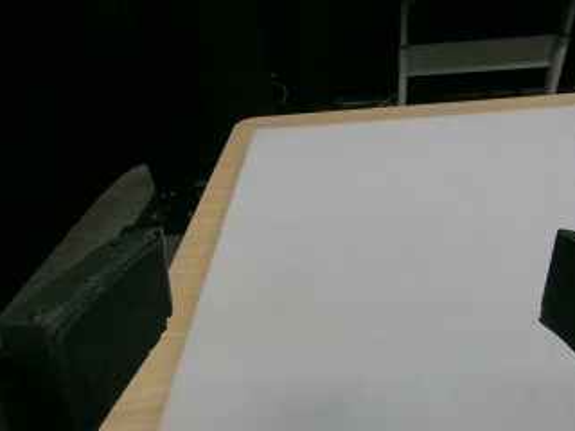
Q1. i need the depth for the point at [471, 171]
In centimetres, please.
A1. Maybe 29.9 cm.

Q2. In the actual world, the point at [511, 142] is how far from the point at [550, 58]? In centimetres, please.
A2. The distance is about 146.9 cm.

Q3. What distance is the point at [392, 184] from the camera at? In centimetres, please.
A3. Close to 30.1 cm.

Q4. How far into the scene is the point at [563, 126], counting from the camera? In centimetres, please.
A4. Looks like 33.8 cm.

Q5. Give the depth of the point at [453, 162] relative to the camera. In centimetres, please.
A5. It's 31.5 cm away.

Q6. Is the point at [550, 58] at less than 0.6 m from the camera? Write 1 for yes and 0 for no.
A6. 0

